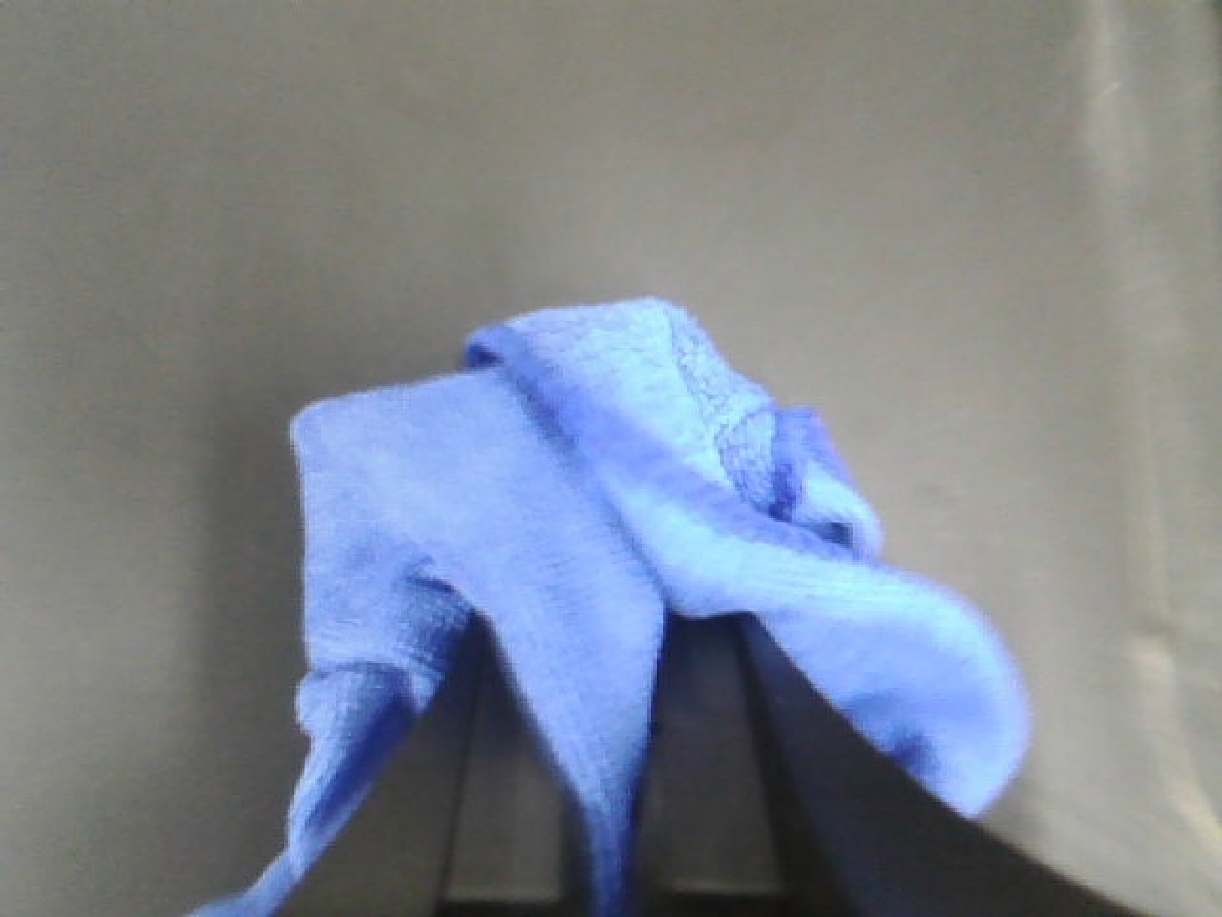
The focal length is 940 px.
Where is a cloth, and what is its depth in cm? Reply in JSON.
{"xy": [573, 535], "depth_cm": 10.8}
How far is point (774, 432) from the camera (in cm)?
13.4
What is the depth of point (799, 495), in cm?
12.9
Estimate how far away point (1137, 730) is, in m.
0.152
